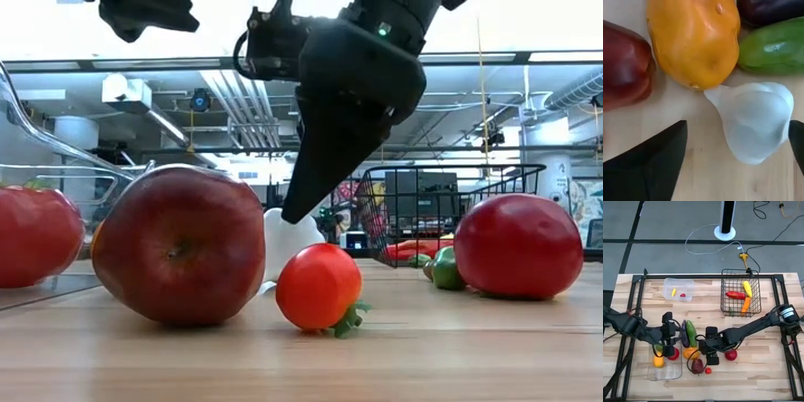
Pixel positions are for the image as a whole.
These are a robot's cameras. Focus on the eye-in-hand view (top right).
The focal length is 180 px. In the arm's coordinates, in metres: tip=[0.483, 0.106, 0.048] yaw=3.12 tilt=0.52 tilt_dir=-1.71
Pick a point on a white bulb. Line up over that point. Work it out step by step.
White bulb: at (754, 120)
Going straight down, the gripper lands at: (742, 129)
Error right in the image ≈ 0.007 m
Error up in the image ≈ 0.005 m
Image right, in the arm's axes = (cos(yaw), sin(yaw)) = (cos(3.12), sin(3.12)) = (-1.000, 0.022)
Image up, in the arm's axes = (-sin(yaw), cos(yaw)) = (-0.022, -1.000)
Move = error right × image right + error up × image up = 0.007 × (-1.000, 0.022) + 0.005 × (-0.022, -1.000) = (-0.007, -0.005) m
Target = tip + move = (0.483, 0.106) + (-0.007, -0.005) = (0.476, 0.101) m
Length of the move = √((-0.007)² + (-0.005)²) = 0.009 m
Lined up before moving (within 0.02 m)? 0.009 < 0.02, so yes
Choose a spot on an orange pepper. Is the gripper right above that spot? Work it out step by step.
Orange pepper: at (694, 41)
Going straight down, the gripper lands at: (742, 129)
Error right in the image ≈ -0.029 m
Error up in the image ≈ 0.049 m
Image right, in the arm's axes = (cos(yaw), sin(yaw)) = (cos(3.12), sin(3.12)) = (-1.000, 0.022)
Image up, in the arm's axes = (-sin(yaw), cos(yaw)) = (-0.022, -1.000)
Move = error right × image right + error up × image up = -0.029 × (-1.000, 0.022) + 0.049 × (-0.022, -1.000) = (0.028, -0.050) m
Target = tip + move = (0.483, 0.106) + (0.028, -0.050) = (0.511, 0.056) m
Length of the move = √(0.028² + (-0.050)²) = 0.057 m
Lined up (within 0.02 m)? 0.057 ≥ 0.02, so no
